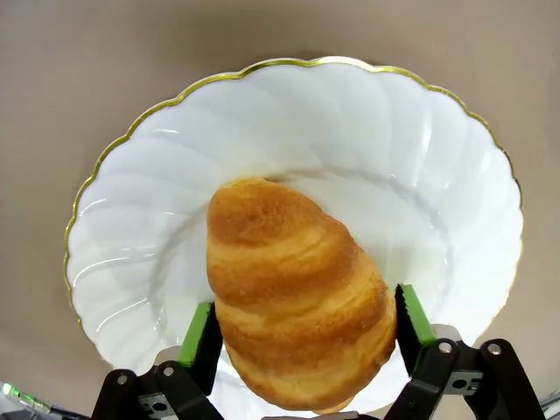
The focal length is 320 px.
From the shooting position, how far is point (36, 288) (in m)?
0.136

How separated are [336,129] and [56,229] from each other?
126 mm

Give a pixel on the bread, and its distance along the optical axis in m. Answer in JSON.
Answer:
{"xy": [297, 326], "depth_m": 0.094}

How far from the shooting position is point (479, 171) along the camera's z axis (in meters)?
0.107

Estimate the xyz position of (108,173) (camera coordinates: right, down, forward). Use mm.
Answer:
(-58, -14, 96)

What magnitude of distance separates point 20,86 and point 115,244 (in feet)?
0.252

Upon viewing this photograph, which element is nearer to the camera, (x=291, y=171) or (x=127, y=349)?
(x=291, y=171)

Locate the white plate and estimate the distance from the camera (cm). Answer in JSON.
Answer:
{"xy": [437, 175], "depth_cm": 10.8}

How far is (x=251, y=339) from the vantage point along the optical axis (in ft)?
0.321

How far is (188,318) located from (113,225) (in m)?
0.059

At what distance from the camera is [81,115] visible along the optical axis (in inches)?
3.82

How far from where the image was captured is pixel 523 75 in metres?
0.100

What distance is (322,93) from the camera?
0.090 metres

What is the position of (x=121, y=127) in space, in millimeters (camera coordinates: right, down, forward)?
(-57, -31, 101)

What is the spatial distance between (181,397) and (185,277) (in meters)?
0.055

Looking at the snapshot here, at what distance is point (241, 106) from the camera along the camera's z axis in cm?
9.1

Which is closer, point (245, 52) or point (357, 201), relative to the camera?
point (245, 52)

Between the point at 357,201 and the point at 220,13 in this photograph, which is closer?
the point at 220,13

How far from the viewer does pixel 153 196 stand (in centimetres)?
10.3
